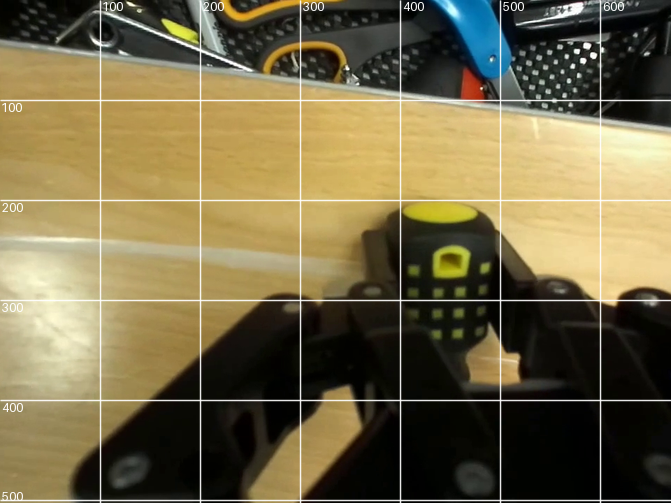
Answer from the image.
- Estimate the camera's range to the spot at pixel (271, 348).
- 104mm
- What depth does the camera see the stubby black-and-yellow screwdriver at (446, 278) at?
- 142mm
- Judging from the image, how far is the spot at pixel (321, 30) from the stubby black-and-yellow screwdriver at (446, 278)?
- 204mm
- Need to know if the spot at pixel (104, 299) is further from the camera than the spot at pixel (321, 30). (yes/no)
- no
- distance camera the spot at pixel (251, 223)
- 179mm
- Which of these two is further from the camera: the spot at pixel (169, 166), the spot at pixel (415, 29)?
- the spot at pixel (415, 29)
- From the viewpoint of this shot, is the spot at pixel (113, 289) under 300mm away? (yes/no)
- yes
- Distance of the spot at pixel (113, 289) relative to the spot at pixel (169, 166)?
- 49mm
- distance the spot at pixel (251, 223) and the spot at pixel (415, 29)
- 171mm
